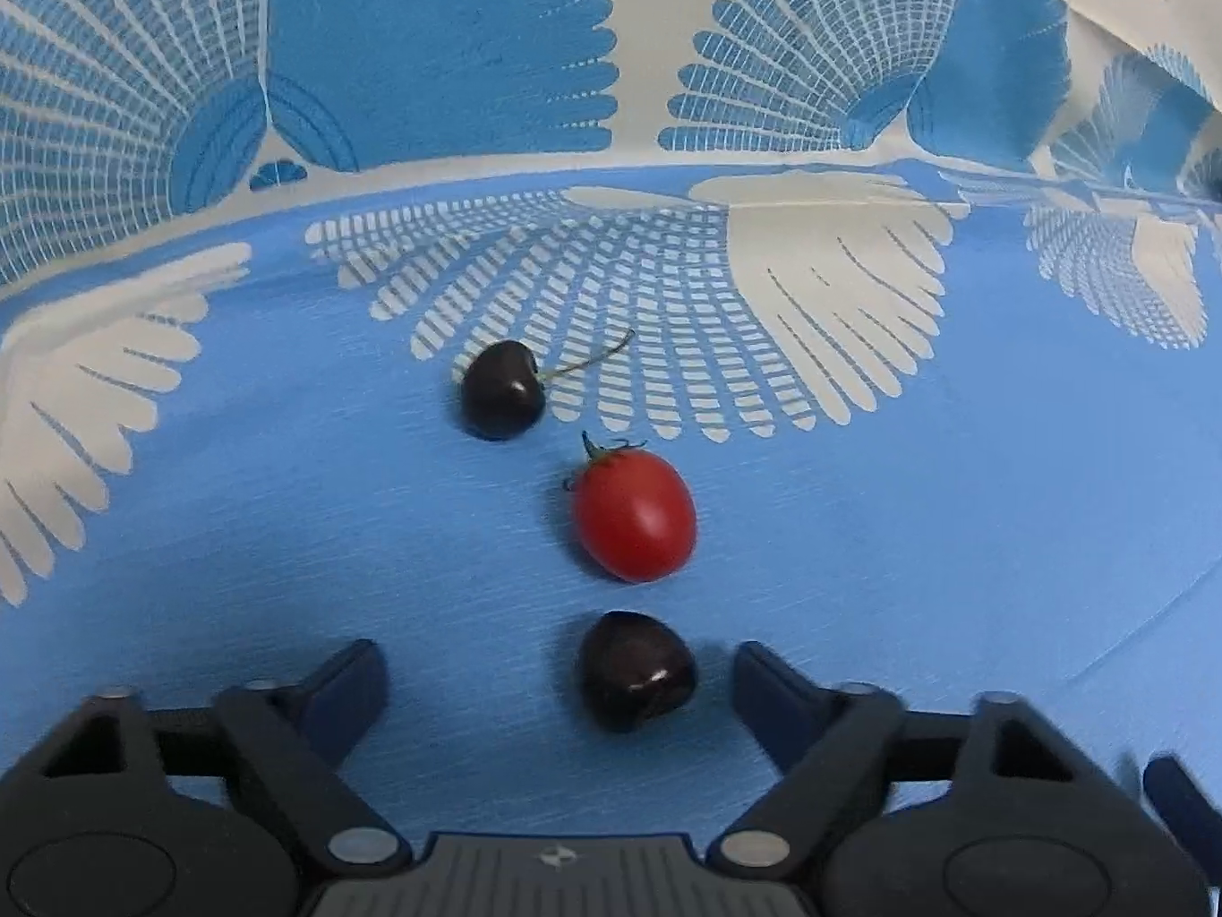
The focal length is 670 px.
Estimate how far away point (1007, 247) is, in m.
0.259
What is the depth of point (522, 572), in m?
0.170
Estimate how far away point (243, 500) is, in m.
0.170
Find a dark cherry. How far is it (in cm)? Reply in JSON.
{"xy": [638, 670], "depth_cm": 14.3}
